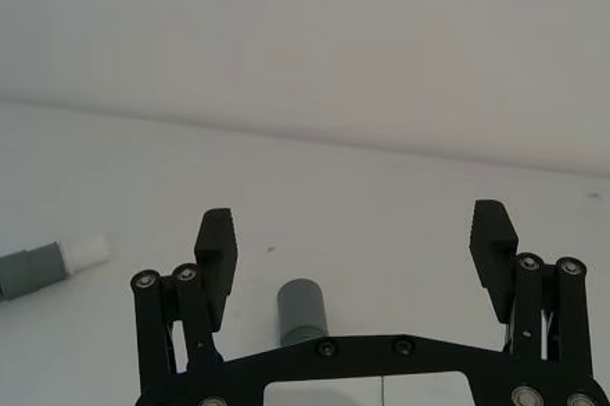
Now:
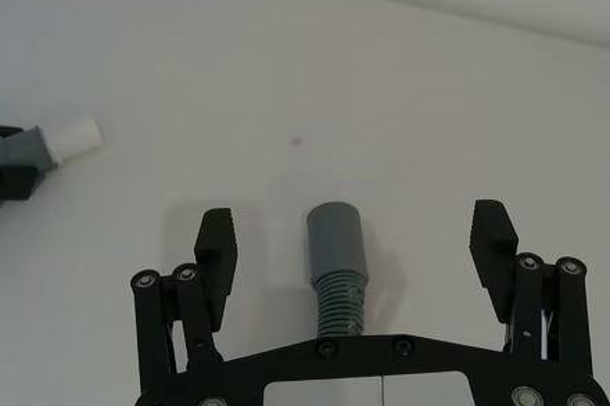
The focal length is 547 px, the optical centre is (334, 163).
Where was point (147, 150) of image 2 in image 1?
[146, 261]
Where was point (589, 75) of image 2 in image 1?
[518, 187]
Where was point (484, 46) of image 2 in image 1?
[428, 171]
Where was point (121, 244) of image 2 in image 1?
[121, 334]
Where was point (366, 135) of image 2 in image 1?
[331, 241]
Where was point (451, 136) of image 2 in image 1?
[403, 238]
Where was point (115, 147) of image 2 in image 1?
[119, 260]
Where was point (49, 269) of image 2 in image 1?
[57, 356]
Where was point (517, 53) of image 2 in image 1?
[456, 175]
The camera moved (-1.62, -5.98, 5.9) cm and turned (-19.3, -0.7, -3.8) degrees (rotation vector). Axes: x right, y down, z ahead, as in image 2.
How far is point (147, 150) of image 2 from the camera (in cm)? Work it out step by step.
In image 1: (146, 261)
Lens distortion: small
Corrected for the turn = (146, 261) rotated by (19.3, 0.7, 3.8) degrees = (153, 63)
Parallax in y = 63 - 150 = -87 px
Pixels from centre = 63 - 163 = -100 px
Depth = (focal length · move down - pixels from centre · move ahead) / parallax = (547 · (-5.98) - (-100) · 5.9) / (-87) = (-3271.06 - (-590)) / (-87) = -2681.06 / (-87) = 30.8 cm
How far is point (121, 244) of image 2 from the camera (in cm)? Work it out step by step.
In image 1: (121, 334)
Lens distortion: small
Corrected for the turn = (121, 334) rotated by (19.3, 0.7, 3.8) degrees = (133, 131)
Parallax in y = 131 - 244 = -113 px
Pixels from centre = 131 - 163 = -32 px
Depth = (focal length · move down - pixels from centre · move ahead) / parallax = (547 · (-5.98) - (-32) · 5.9) / (-113) = (-3271.06 - (-188.8)) / (-113) = -3082.26 / (-113) = 27.3 cm
